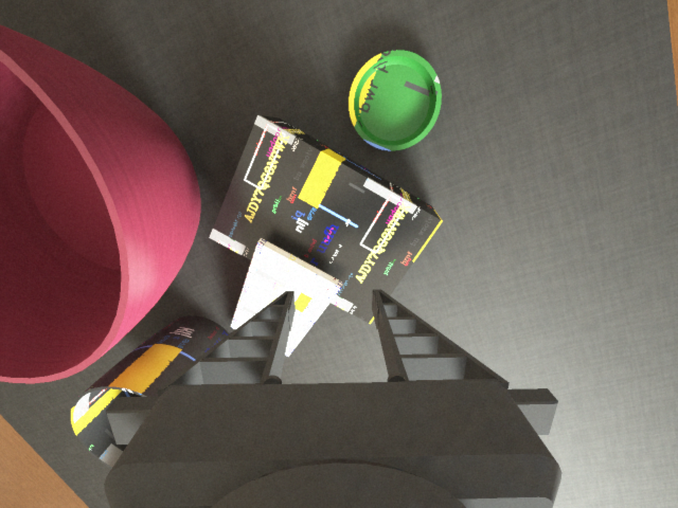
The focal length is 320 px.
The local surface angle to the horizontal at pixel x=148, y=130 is 78°.
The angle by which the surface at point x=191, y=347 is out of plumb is 4°.
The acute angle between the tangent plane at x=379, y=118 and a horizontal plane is 0°.
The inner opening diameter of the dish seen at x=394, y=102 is 2 in.
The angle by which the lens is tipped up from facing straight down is 22°.
